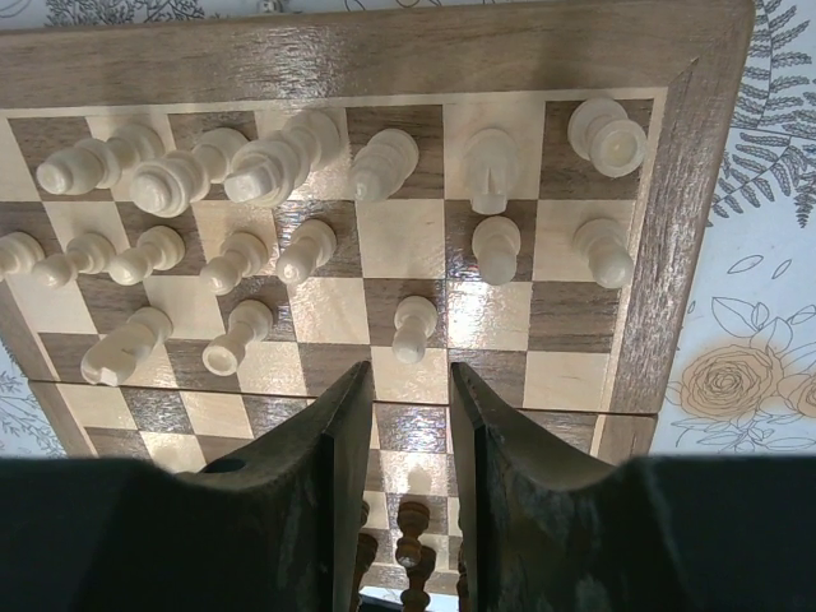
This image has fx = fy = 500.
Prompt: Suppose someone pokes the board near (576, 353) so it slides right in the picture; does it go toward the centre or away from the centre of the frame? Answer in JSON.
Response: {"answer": "away from the centre"}

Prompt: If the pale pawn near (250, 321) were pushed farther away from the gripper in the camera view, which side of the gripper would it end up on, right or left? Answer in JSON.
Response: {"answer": "left"}

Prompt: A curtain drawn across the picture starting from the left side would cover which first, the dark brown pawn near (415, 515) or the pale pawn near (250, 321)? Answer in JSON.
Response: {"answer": "the pale pawn"}

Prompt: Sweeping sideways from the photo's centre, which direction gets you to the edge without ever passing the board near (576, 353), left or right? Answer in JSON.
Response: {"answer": "left"}

